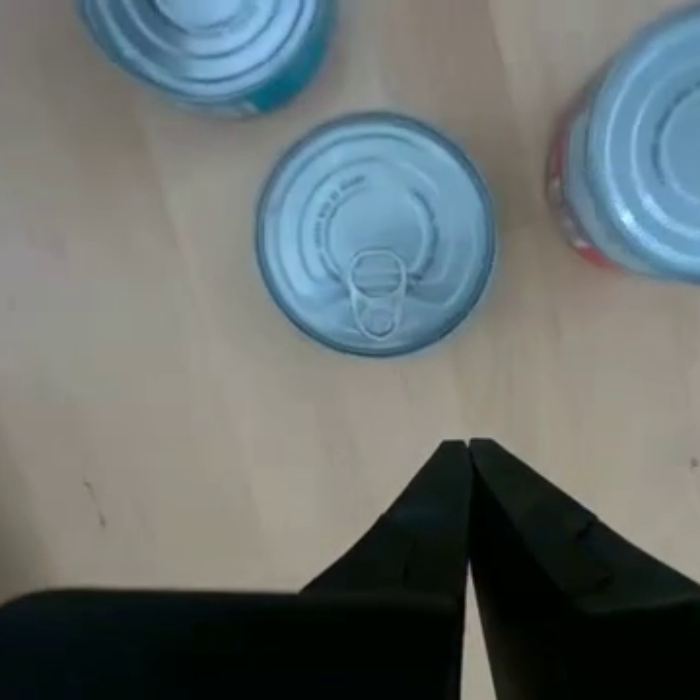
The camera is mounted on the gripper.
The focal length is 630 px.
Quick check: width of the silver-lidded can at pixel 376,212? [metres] 0.085 metres or so.
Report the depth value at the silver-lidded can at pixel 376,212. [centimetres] It's 22.5 centimetres away.
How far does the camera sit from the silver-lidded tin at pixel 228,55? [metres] Looks like 0.217 metres.
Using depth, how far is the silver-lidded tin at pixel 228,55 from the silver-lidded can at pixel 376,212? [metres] Just about 0.074 metres.
